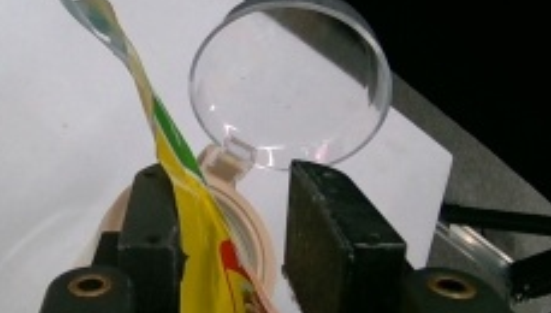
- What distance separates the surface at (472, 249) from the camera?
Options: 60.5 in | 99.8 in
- 60.5 in
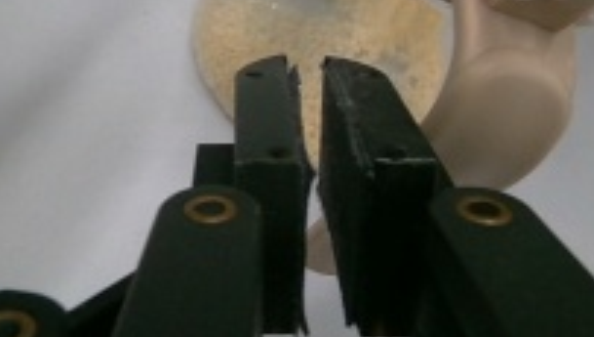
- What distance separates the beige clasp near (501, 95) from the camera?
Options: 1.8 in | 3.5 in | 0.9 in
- 3.5 in
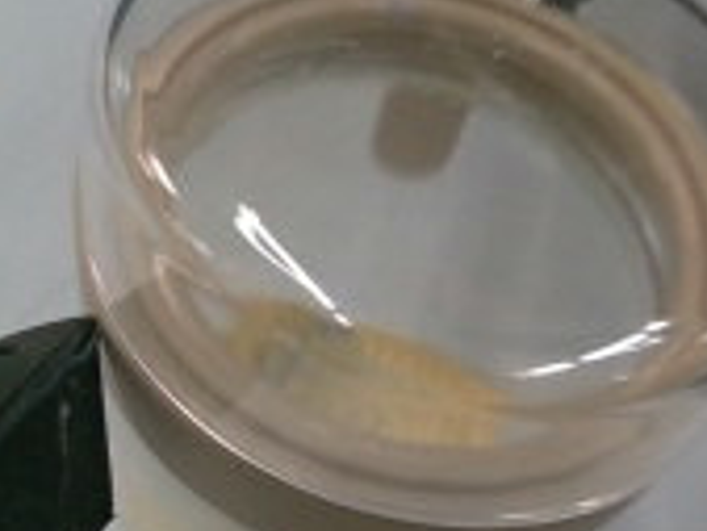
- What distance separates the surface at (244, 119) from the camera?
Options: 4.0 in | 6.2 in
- 4.0 in
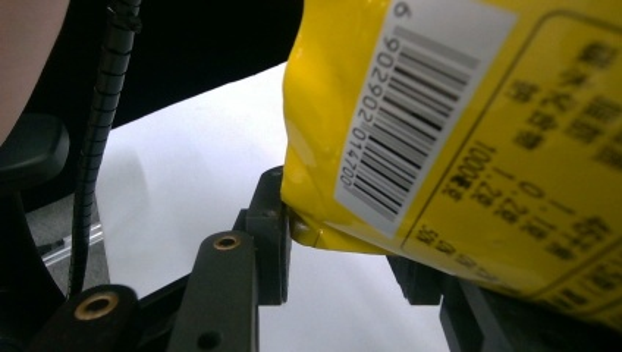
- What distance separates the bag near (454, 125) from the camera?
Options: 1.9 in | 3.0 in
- 1.9 in
